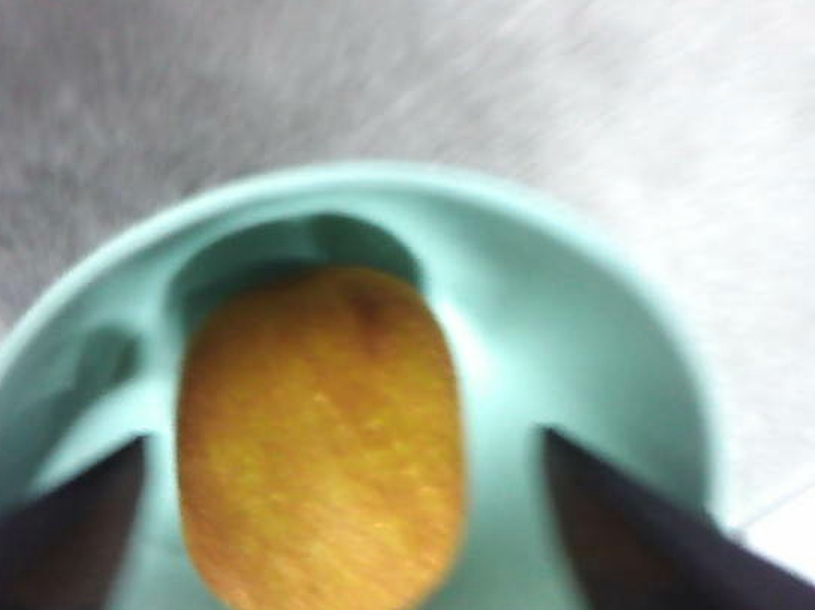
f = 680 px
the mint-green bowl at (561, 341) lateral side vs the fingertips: right
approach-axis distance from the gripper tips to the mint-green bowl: 0.036 meters
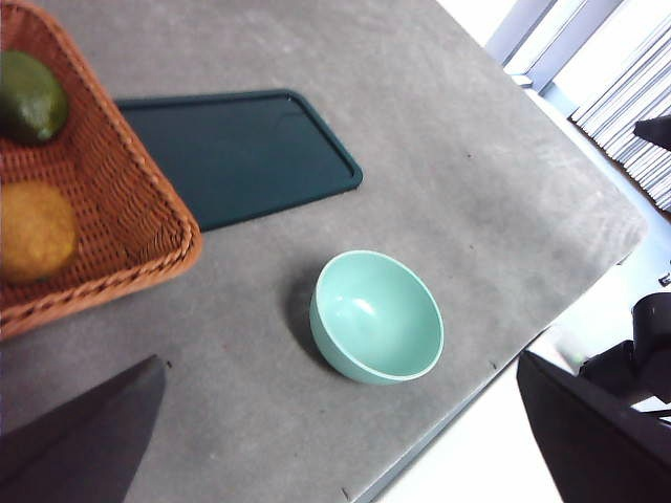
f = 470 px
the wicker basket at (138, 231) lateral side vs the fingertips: left
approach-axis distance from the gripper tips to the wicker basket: 0.240 meters
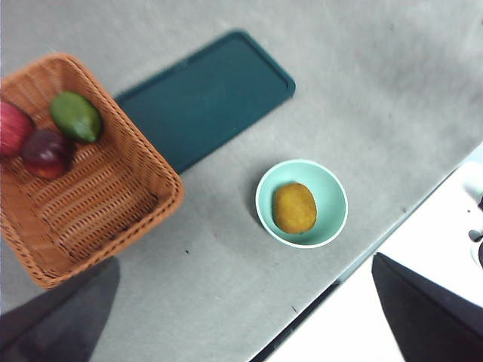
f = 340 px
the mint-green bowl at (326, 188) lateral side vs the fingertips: right
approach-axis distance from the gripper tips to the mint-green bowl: 0.335 meters
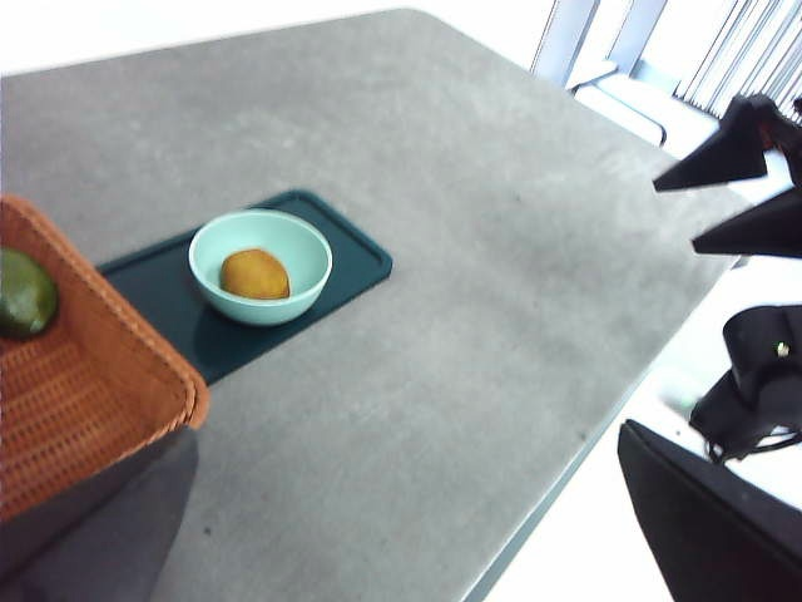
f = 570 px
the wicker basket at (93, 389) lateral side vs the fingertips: left
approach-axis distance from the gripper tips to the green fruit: 0.294 meters
